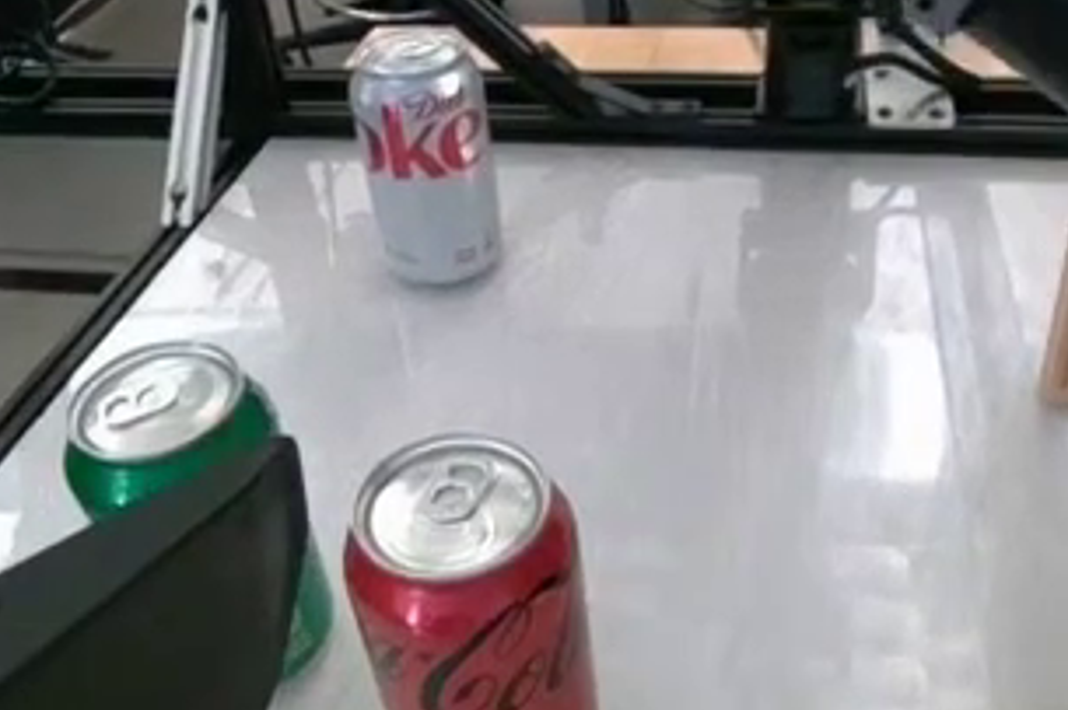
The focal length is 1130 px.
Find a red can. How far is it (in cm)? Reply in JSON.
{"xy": [463, 568], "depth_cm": 29.3}
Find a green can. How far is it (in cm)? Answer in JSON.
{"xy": [173, 414], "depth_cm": 34.9}
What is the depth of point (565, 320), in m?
0.585
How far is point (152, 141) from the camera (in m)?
0.793
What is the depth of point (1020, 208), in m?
0.641
